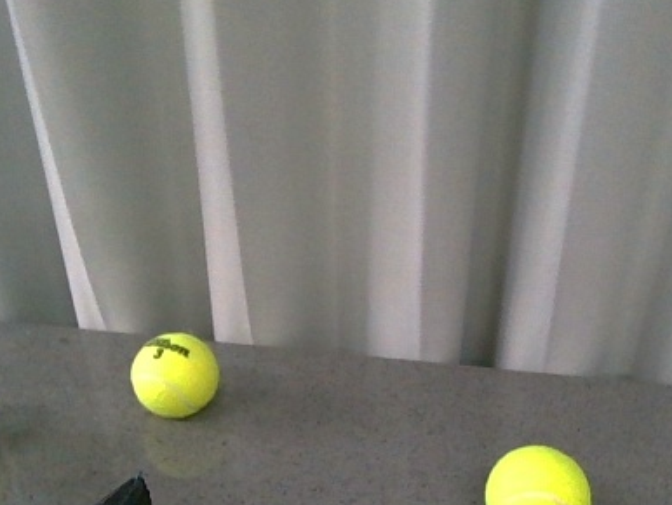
* **the yellow Wilson ball located at (173, 373)_width:** 2.7in
* **the yellow Wilson ball located at (173, 373) depth:** 21.6in
